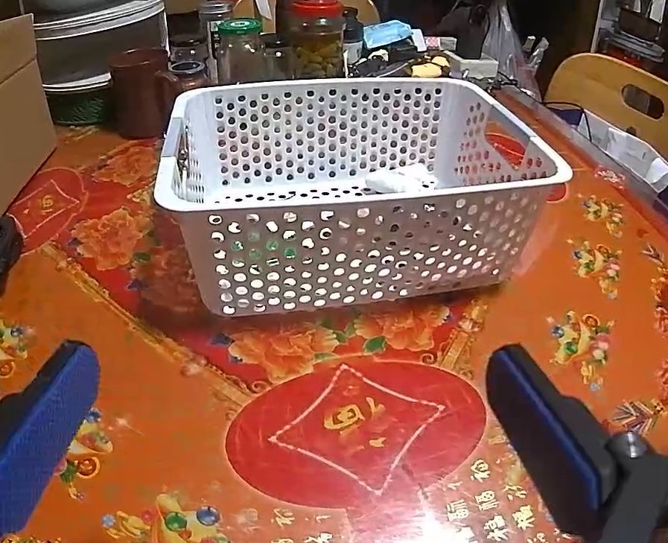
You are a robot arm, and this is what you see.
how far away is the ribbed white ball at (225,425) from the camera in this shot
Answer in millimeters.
not in the image
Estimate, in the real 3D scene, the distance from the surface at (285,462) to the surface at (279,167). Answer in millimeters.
306
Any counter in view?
yes
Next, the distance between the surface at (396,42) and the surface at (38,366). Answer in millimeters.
738
